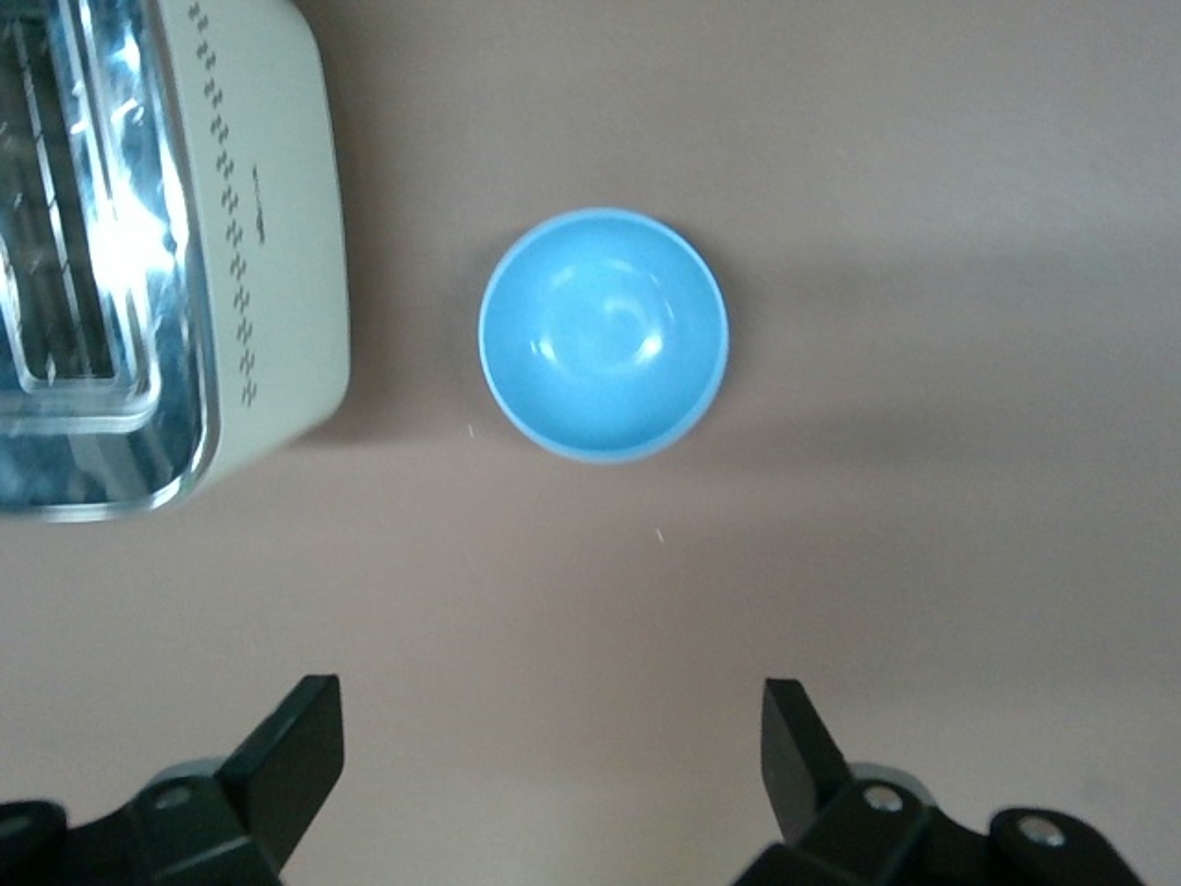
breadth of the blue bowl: 136 mm
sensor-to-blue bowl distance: 435 mm
